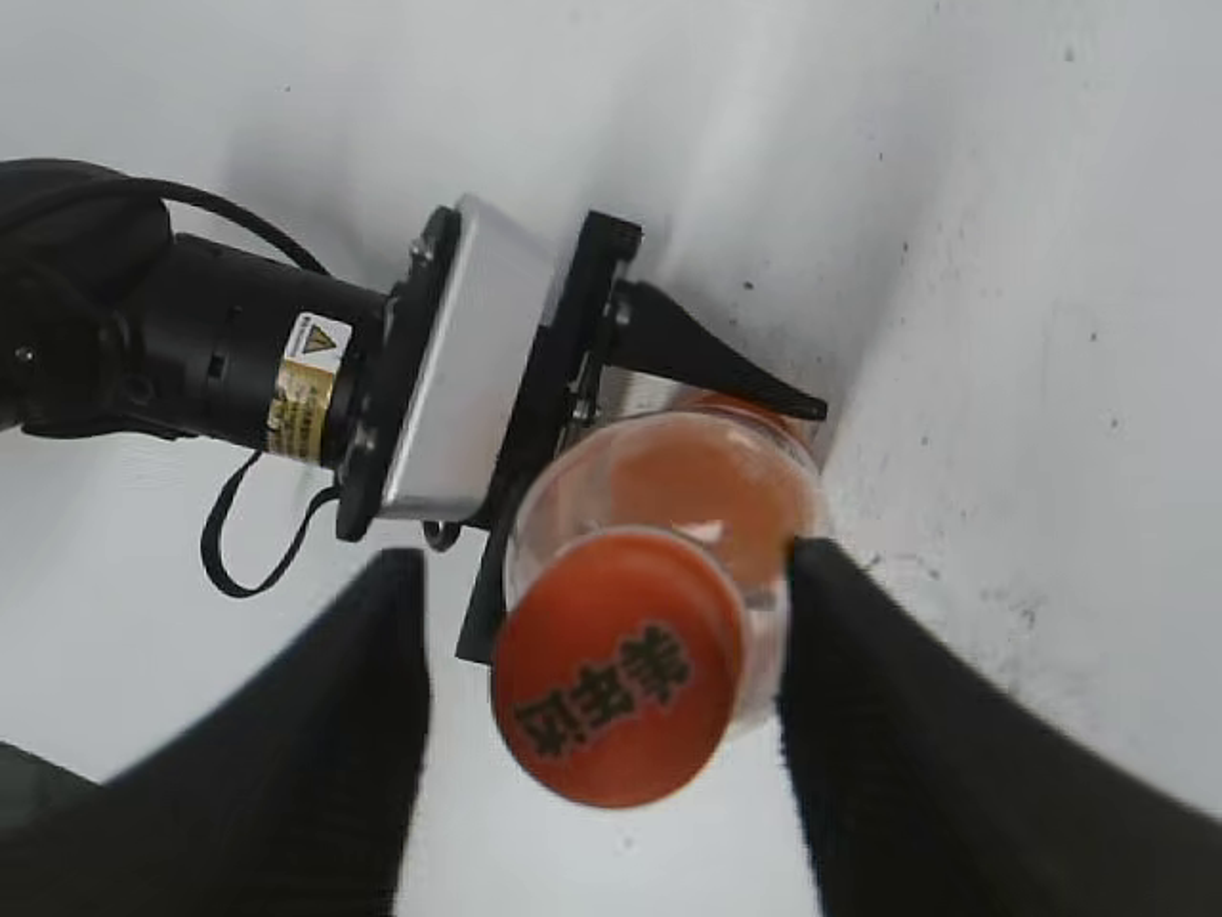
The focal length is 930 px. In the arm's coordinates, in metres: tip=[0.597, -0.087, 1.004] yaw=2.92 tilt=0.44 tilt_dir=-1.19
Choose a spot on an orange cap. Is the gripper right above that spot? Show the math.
Orange cap: at (617, 663)
Where the gripper would land: (605, 620)
Offset right in the picture: about 0.003 m
Offset up in the picture: about -0.002 m
Picture right, in the arm's axes = (cos(yaw), sin(yaw)) = (cos(2.92), sin(2.92)) = (-0.976, 0.220)
Picture up, in the arm's axes = (-sin(yaw), cos(yaw)) = (-0.220, -0.976)
Move = offset right * picture right + offset up * picture up = 0.003 * (-0.976, 0.220) + (-0.002) * (-0.220, -0.976) = (-0.002, 0.003) m
New position = tip + move = (0.597, -0.087) + (-0.002, 0.003) = (0.595, -0.084) m
Length of the move = sqrt((-0.002)^2 + 0.003^2) = 0.004 m
Lined up (within 0.02 m)? 0.004 < 0.02, so yes
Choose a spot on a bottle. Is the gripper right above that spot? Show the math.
Bottle: at (646, 593)
Where the gripper would land: (605, 620)
Offset right in the picture: about 0.006 m
Offset up in the picture: about 0.005 m
Picture right, in the arm's axes = (cos(yaw), sin(yaw)) = (cos(2.92), sin(2.92)) = (-0.976, 0.220)
Picture up, in the arm's axes = (-sin(yaw), cos(yaw)) = (-0.220, -0.976)
Move = offset right * picture right + offset up * picture up = 0.006 * (-0.976, 0.220) + 0.005 * (-0.220, -0.976) = (-0.007, -0.004) m
New position = tip + move = (0.597, -0.087) + (-0.007, -0.004) = (0.590, -0.091) m
Length of the move = sqrt((-0.007)^2 + (-0.004)^2) = 0.008 m
Lined up (within 0.02 m)? 0.008 < 0.02, so yes
